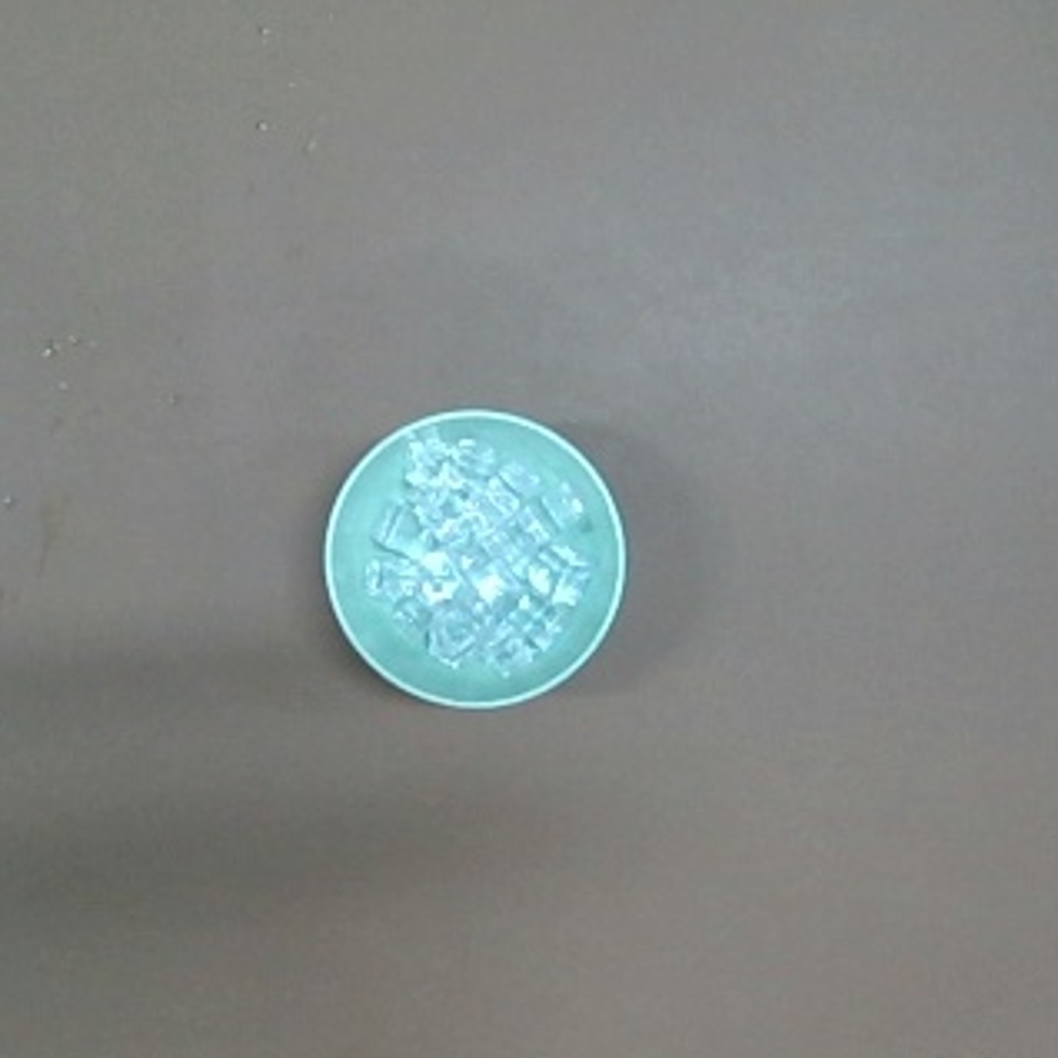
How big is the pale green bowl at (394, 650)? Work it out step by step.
True size ≈ 13.7 cm
Edge pixels: (475, 410), (475, 706)
Size in the image = 706 - 410 = 296 px
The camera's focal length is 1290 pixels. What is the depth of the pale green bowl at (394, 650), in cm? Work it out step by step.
Depth = focal length × true size / size in the image = 1290 × 13.7 / 296 = 59.7 cm
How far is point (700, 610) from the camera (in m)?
0.648
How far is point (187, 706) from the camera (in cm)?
63.1
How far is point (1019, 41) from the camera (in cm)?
62.2
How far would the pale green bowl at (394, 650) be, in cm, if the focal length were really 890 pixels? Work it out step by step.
Depth = focal length × true size / size in the image = 890 × 13.7 / 296 = 41.2 cm
